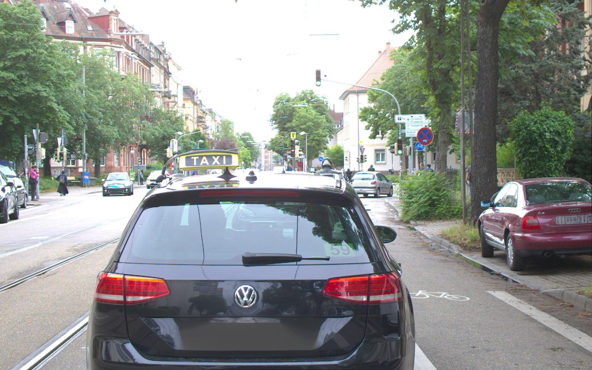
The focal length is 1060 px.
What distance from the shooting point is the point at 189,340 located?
5.00 m

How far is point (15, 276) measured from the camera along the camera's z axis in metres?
15.1

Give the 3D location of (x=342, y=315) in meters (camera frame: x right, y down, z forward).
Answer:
(0.23, 0.63, 4.96)

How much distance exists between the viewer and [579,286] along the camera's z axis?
14.2 m

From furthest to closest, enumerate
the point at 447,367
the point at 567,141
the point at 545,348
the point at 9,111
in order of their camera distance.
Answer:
the point at 9,111
the point at 567,141
the point at 545,348
the point at 447,367

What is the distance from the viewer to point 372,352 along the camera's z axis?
4976 mm

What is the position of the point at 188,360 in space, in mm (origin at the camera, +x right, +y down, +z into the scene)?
(-502, 847, 5017)

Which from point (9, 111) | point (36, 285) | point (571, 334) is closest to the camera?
point (571, 334)

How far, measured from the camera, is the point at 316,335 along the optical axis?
4.98m

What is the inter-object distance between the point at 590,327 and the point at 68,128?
2681 inches

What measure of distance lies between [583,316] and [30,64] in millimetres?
65289

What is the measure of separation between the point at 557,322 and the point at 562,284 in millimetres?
3647

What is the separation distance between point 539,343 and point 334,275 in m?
4.96

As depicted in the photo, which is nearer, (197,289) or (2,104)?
(197,289)

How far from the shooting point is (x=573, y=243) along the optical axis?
51.1 feet

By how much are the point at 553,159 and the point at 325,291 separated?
97.0 ft

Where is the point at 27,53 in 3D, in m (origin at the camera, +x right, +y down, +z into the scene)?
(-18.18, -8.68, 72.16)

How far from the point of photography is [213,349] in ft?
16.4

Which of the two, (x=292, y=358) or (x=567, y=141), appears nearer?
(x=292, y=358)

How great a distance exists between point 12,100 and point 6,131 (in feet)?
10.7

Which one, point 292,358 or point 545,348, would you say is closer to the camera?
point 292,358

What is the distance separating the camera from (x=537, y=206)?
16.2m

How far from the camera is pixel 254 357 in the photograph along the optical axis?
199 inches
